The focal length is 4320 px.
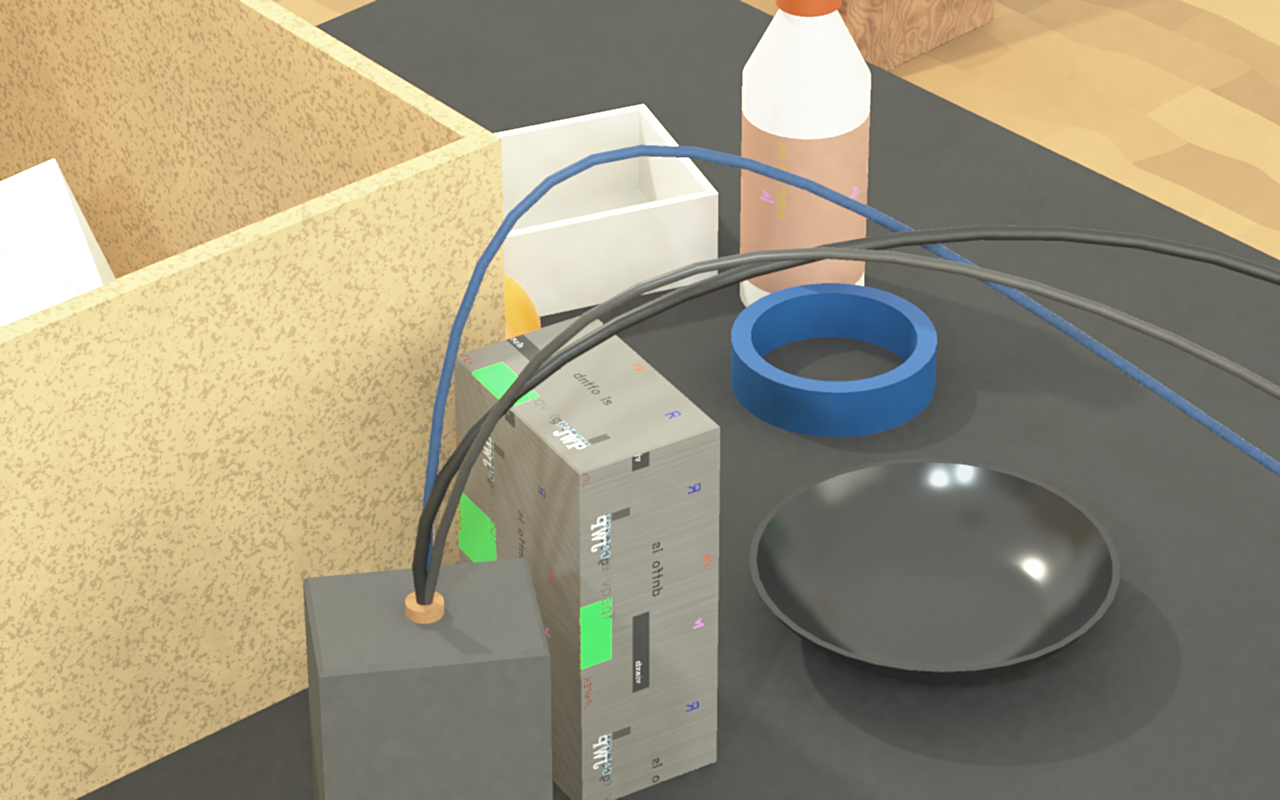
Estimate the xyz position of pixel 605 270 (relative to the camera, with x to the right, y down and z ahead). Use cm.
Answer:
(-1.6, -6.1, 202.3)

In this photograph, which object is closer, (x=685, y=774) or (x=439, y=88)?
(x=685, y=774)

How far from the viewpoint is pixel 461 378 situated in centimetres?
169.1

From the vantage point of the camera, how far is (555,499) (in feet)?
5.40

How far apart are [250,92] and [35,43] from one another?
0.18 meters

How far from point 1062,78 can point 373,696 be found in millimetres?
2048

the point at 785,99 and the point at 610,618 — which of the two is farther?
the point at 785,99

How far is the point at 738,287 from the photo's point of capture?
204.4cm

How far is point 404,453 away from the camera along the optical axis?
175.8 cm

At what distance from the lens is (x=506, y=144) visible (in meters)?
2.07

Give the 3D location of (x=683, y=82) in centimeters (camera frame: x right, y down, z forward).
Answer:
(2.2, -16.3, 221.3)

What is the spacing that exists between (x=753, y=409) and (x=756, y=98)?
14.2 cm

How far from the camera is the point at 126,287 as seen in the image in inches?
63.91

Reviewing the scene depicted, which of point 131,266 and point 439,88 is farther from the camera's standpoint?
point 439,88

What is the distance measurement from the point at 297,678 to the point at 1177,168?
5.652 ft

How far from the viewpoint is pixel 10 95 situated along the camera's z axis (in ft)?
6.60

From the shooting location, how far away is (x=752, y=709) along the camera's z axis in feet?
5.80
